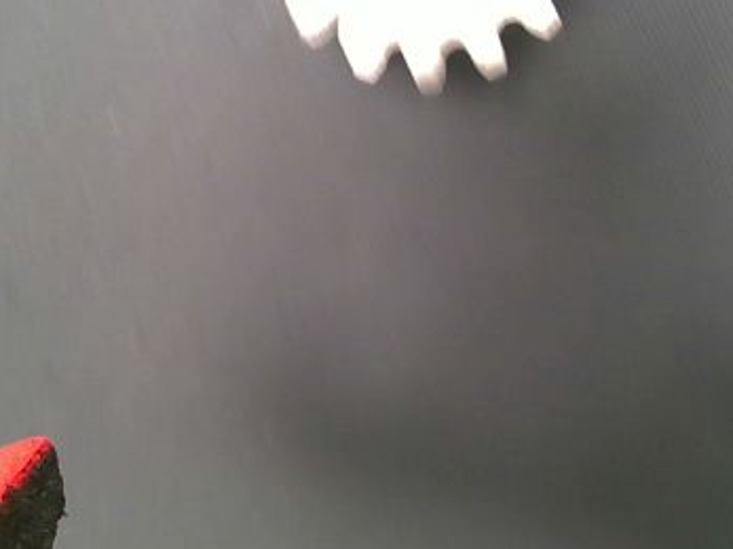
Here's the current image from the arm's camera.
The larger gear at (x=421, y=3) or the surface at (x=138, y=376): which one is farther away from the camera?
the surface at (x=138, y=376)

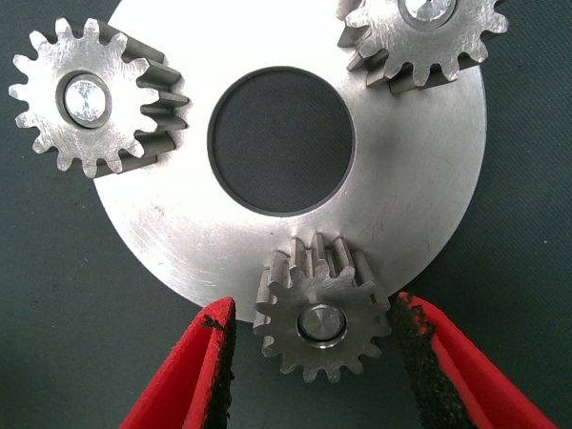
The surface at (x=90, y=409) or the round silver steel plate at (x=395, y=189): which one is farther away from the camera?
the surface at (x=90, y=409)

